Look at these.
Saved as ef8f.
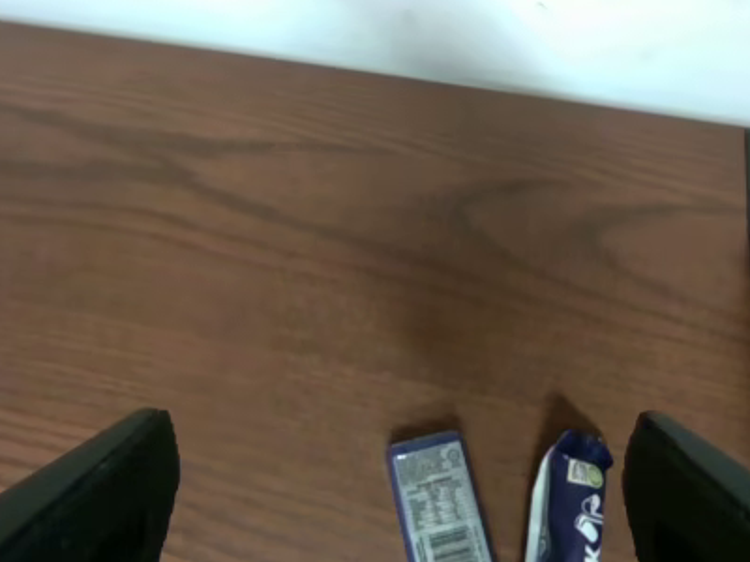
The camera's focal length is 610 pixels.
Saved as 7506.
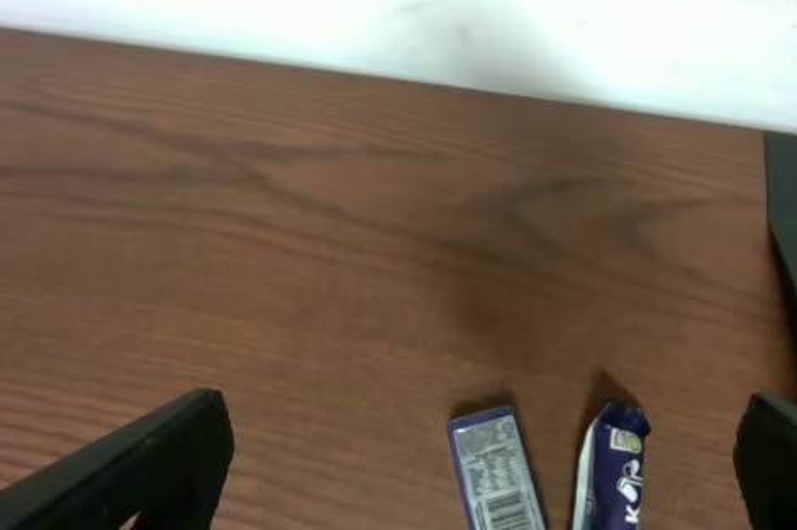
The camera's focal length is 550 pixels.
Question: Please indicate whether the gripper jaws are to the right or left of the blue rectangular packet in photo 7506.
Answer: left

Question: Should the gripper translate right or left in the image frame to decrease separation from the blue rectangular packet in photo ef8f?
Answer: right

